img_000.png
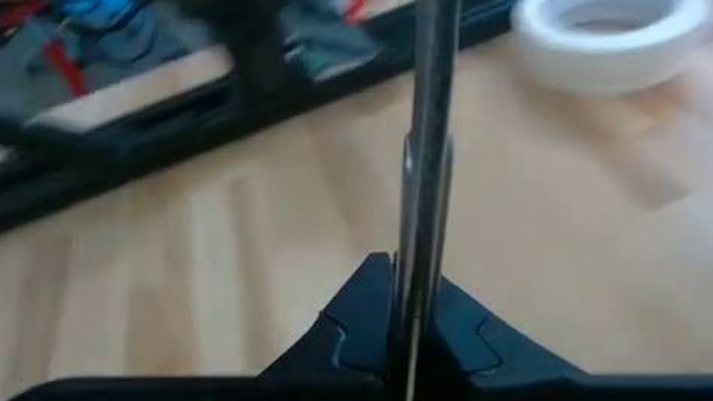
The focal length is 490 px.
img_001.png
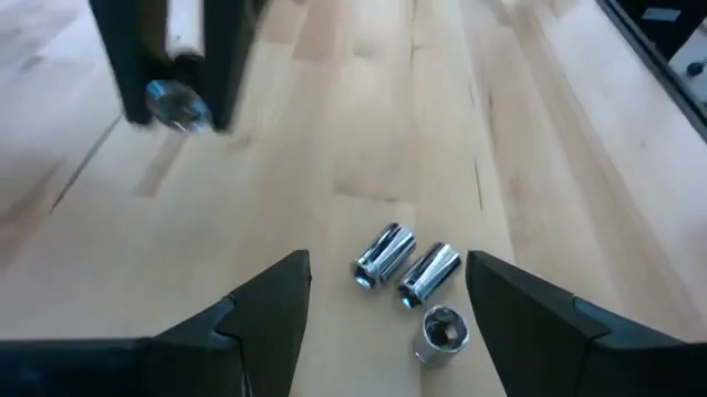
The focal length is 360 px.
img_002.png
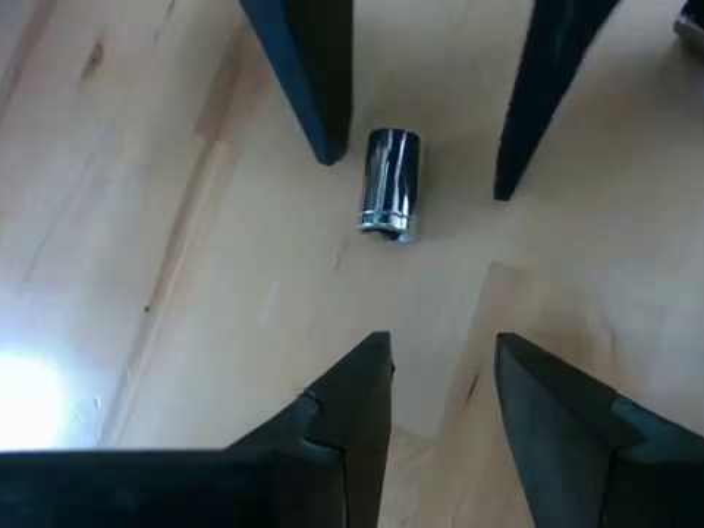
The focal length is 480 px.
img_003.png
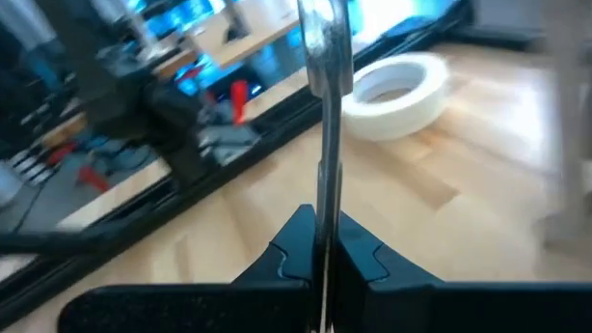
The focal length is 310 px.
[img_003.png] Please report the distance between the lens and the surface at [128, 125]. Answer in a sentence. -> I'd estimate 314 millimetres.
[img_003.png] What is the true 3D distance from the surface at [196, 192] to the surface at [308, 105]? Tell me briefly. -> approx 175 millimetres
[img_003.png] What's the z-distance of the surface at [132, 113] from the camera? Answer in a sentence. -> I'd say 304 millimetres.
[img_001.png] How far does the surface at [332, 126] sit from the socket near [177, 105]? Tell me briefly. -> 119 millimetres or so.
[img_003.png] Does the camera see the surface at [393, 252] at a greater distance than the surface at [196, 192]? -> no
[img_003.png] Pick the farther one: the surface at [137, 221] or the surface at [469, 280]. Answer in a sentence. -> The surface at [137, 221] is the farther one.
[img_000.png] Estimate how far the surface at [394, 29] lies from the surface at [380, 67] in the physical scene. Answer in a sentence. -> It's about 39 millimetres.
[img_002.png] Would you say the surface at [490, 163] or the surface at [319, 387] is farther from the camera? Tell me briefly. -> Farther: the surface at [490, 163]
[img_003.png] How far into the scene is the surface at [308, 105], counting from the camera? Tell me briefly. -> About 403 millimetres.
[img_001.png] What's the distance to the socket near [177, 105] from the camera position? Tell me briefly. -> Roughly 107 millimetres from the viewpoint.
